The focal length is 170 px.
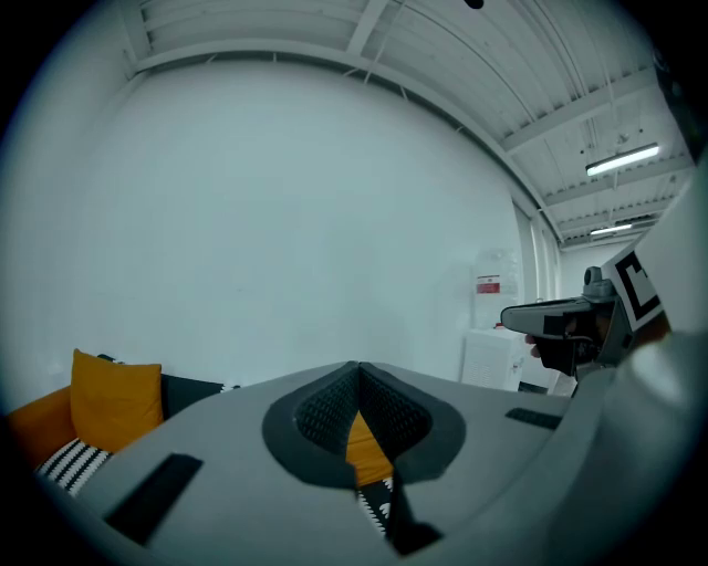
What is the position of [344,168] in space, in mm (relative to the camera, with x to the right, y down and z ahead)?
(-59, -558, 726)

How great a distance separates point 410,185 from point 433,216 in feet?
0.738

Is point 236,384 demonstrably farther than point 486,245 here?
No

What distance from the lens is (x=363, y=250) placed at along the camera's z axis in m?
0.725

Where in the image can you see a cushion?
(114, 404)

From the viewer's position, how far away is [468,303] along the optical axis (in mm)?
957

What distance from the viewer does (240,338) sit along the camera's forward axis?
0.525 meters

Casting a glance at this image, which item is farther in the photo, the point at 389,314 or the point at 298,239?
the point at 389,314

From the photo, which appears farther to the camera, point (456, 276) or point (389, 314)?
point (456, 276)

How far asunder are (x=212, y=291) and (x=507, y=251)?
4.748 feet

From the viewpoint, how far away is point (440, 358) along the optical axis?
33.14 inches

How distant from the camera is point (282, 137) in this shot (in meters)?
0.625

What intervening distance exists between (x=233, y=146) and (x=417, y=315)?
121.9cm

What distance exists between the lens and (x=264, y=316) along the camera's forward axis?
0.565m

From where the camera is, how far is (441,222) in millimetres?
927

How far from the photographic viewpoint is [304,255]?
0.635 meters

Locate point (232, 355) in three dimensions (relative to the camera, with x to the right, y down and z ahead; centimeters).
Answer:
(-46.2, 27.6, 50.7)

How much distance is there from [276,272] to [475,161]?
200.5cm
